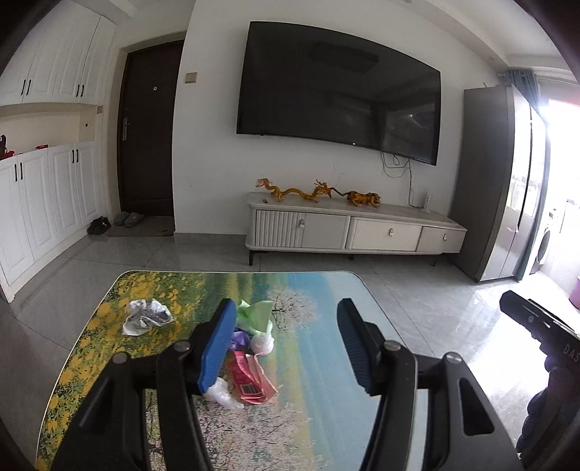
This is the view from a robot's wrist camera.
Where in the image do you see any table, and how far from the camera (in centimeters)? Return JSON.
=> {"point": [326, 362], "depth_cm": 29.3}
